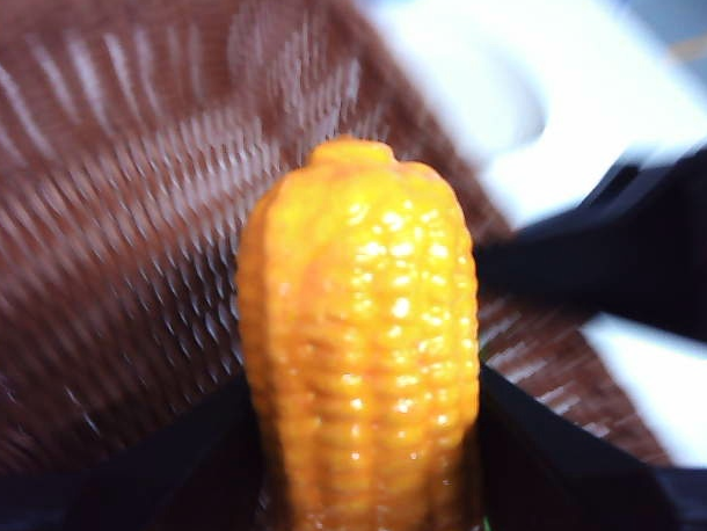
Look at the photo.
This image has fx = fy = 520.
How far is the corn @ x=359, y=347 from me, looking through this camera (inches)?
4.4 in.
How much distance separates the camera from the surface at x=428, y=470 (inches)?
Close to 4.6 in.
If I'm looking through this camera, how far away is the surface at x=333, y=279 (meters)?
Roughly 0.110 m.
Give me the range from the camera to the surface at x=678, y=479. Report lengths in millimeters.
84 mm or so.
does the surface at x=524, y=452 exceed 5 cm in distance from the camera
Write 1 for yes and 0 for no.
1
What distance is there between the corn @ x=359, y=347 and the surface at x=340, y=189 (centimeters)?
Straight line: 3.5 cm.
